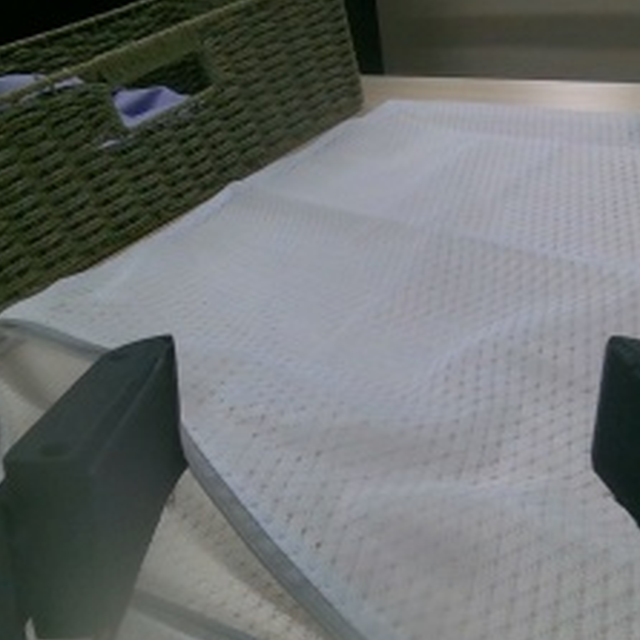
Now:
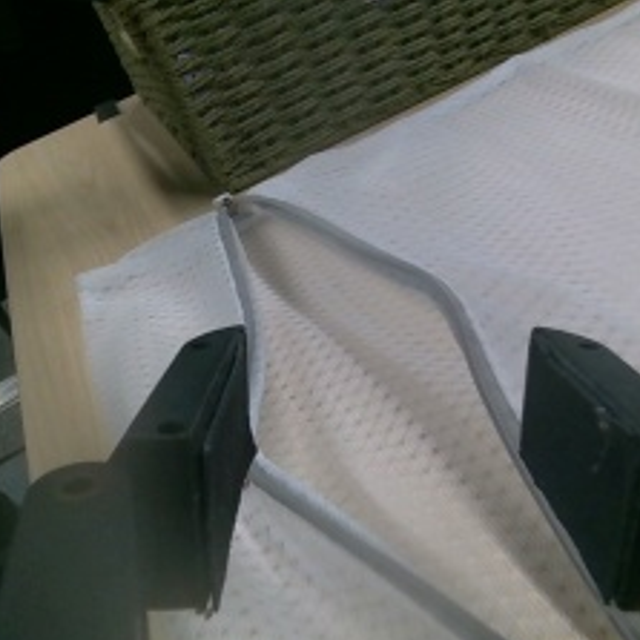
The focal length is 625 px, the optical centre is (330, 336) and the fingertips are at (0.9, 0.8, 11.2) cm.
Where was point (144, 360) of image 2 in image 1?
out of view
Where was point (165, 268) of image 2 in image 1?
out of view
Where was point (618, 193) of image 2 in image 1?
[304, 280]
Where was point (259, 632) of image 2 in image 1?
out of view
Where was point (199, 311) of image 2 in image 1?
out of view
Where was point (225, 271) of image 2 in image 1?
out of view
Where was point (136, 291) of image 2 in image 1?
out of view
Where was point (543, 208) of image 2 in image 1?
[251, 298]
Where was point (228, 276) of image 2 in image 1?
out of view
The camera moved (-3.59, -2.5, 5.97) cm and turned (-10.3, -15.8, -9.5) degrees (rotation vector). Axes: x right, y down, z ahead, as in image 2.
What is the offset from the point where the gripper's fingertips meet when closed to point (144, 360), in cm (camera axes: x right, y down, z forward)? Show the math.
Match in image 1: out of view, so can't triangulate
Estimated depth ≈ 27.6 cm
Right of the camera = (x - centre x) · depth / focal length = (144 - 330) · 27.6 / 625 = -8.2 cm
Down from the camera = (y - centre y) · depth / focal length = (360 - 336) · 27.6 / 625 = 1.1 cm
From the fingertips = (right, down, depth) - fingertips = (-8.2, 1.1, 27.6) - (0.9, 0.8, 11.2) = (-9.1, 0.3, 16.4) cm
Would the fingertips close on that exact spot? no
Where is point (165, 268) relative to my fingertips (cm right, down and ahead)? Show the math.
Match in image 1: out of view, so can't triangulate
Estimated depth ≈ 31.5 cm
Right of the camera = (x - centre x) · depth / focal length = (165 - 330) · 31.5 / 625 = -8.3 cm
Down from the camera = (y - centre y) · depth / focal length = (268 - 336) · 31.5 / 625 = -3.4 cm
From the fingertips = (right, down, depth) - fingertips = (-8.3, -3.4, 31.5) - (0.9, 0.8, 11.2) = (-9.2, -4.2, 20.3) cm
Would the fingertips close on that exact spot? no
